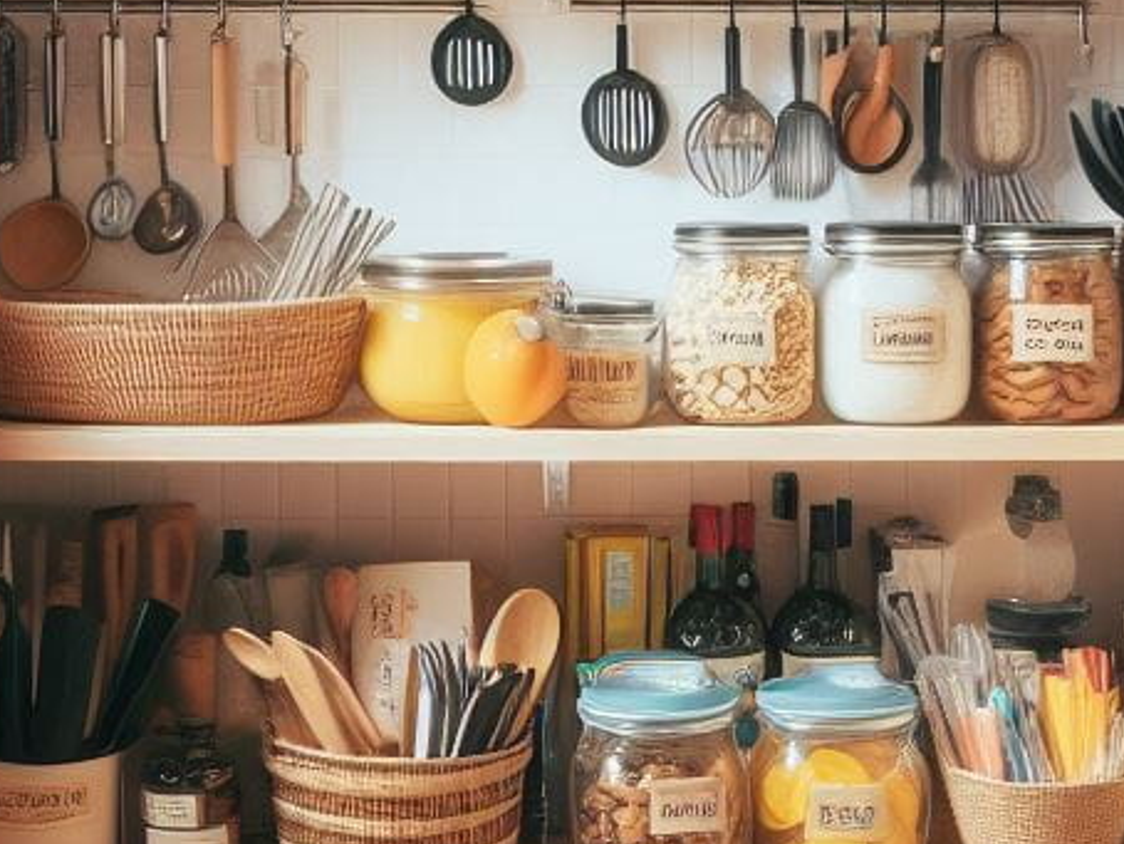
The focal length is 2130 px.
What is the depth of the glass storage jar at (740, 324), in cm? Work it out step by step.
Edges: (742, 223), (742, 426)
Physical span ≈ 20.9 cm
Apparent span = 426 − 223 = 203 px
Depth = focal length × physical span ÷ apparent span = 2130 × 20.9 ÷ 203 = 219.3 cm
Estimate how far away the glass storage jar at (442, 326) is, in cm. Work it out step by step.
Edges: (363, 293), (553, 293)
Physical span ≈ 19.7 cm
Apparent span = 553 − 363 = 190 px
Depth = focal length × physical span ÷ apparent span = 2130 × 19.7 ÷ 190 = 220.8 cm
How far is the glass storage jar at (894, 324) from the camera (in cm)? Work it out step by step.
Edges: (894, 223), (894, 426)
Physical span ≈ 20.9 cm
Apparent span = 426 − 223 = 203 px
Depth = focal length × physical span ÷ apparent span = 2130 × 20.9 ÷ 203 = 219.3 cm
